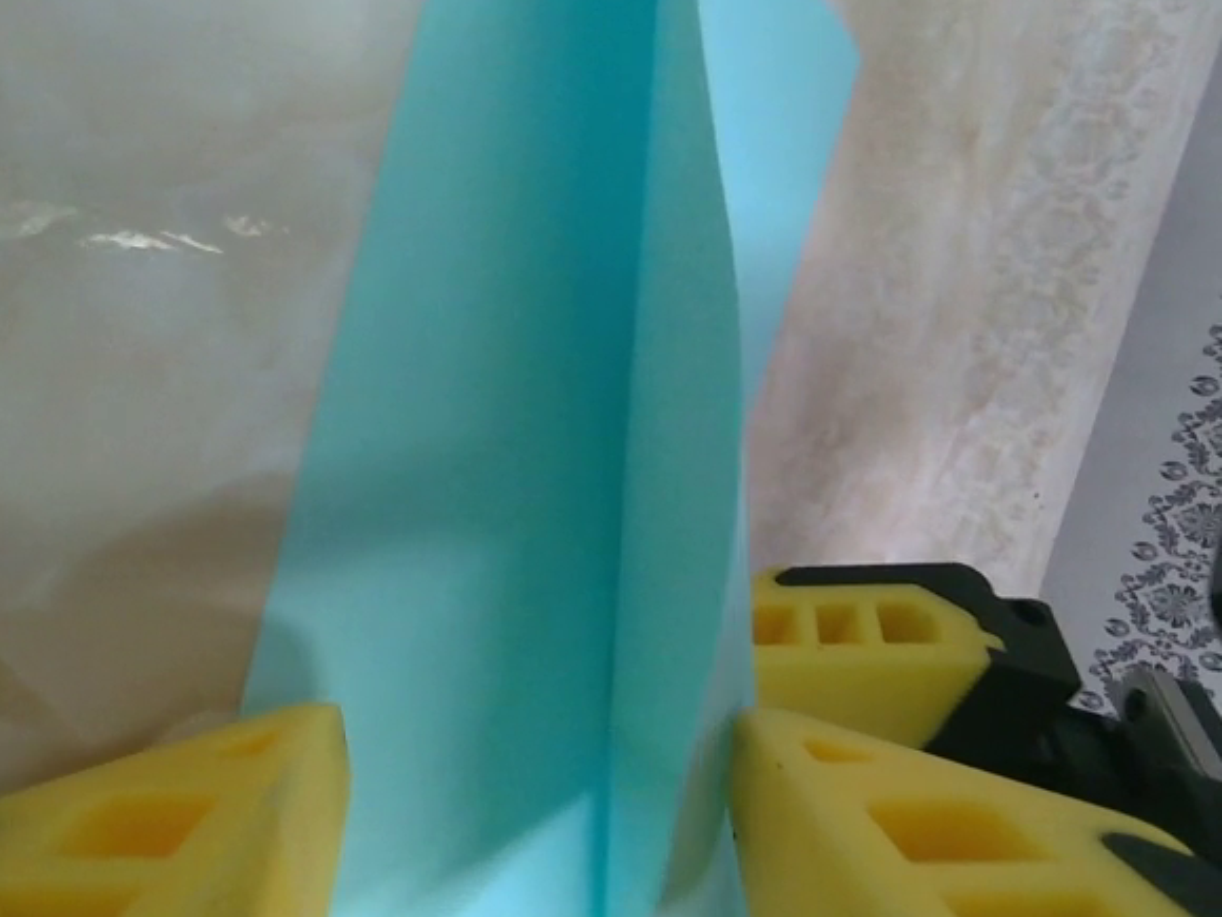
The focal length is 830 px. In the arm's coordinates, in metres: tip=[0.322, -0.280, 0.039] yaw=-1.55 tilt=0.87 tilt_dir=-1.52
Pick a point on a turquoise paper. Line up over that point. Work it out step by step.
Turquoise paper: at (513, 582)
Spot straight below the gripper: (404, 658)
Error right in the picture ≈ 0.020 m
Error up in the picture ≈ 0.003 m
Picture right, in the arm's axes = (cos(yaw), sin(yaw)) = (cos(-1.55), sin(-1.55)) = (0.021, -1.000)
Picture up, in the arm's axes = (-sin(yaw), cos(yaw)) = (1.000, 0.021)
Move = error right × picture right + error up × picture up = 0.020 × (0.021, -1.000) + 0.003 × (1.000, 0.021) = (0.003, -0.020) m
New position = tip + move = (0.322, -0.280) + (0.003, -0.020) = (0.325, -0.300) m
Distance to move = √(0.003² + (-0.020)²) = 0.02022 m
Already lined up (within 0.02 m)? 0.02022 ≥ 0.02, so no
